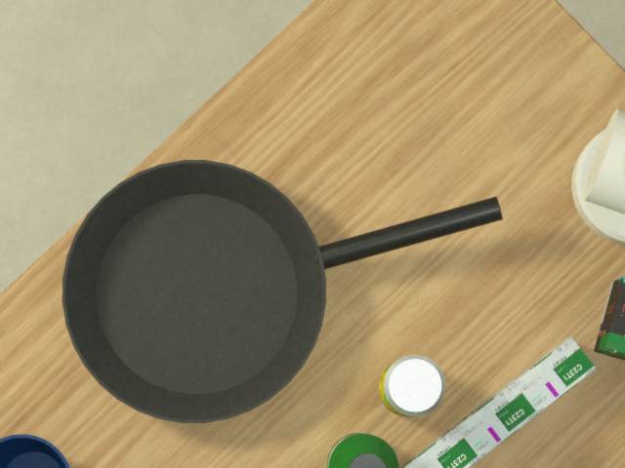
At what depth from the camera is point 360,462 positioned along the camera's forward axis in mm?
1558

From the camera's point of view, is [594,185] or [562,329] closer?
[594,185]

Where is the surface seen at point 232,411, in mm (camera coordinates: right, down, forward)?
(-72, 161, 1749)

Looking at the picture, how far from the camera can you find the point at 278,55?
182.3 centimetres

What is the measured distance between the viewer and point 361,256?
1.759 meters

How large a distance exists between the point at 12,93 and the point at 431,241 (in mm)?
881

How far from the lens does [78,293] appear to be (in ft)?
5.816

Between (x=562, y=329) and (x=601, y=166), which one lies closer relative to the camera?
(x=601, y=166)

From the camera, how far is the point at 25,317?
5.902ft

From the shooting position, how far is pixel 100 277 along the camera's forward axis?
1799 millimetres

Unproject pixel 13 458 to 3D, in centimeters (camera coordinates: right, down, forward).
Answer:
(-27.5, 20.7, 178.0)

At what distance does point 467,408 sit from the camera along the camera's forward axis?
5.880 feet

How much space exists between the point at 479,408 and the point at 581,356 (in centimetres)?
10.3

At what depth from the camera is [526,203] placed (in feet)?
5.941

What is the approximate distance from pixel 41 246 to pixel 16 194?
7.5cm

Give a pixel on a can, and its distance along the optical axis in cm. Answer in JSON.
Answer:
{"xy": [412, 386], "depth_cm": 166.0}

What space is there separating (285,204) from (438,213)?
5.51 inches
